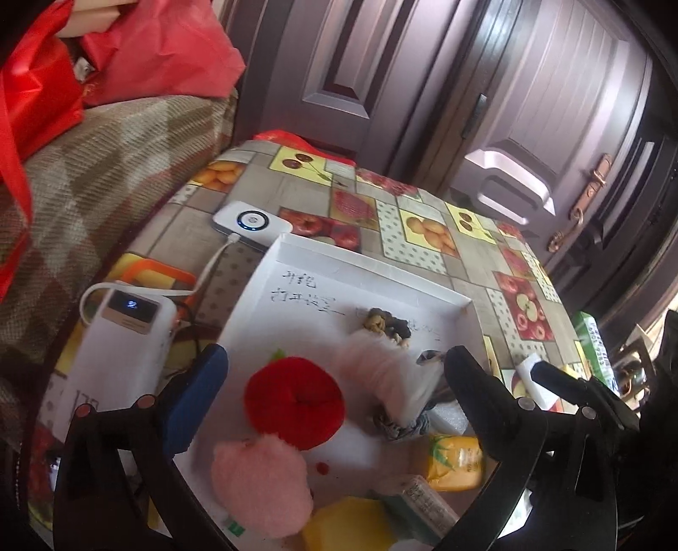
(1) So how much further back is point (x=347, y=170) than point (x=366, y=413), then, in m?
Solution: 0.324 metres.
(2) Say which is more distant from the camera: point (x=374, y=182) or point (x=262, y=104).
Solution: Point (x=262, y=104).
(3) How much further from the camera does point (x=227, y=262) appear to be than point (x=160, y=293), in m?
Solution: 0.091 metres.
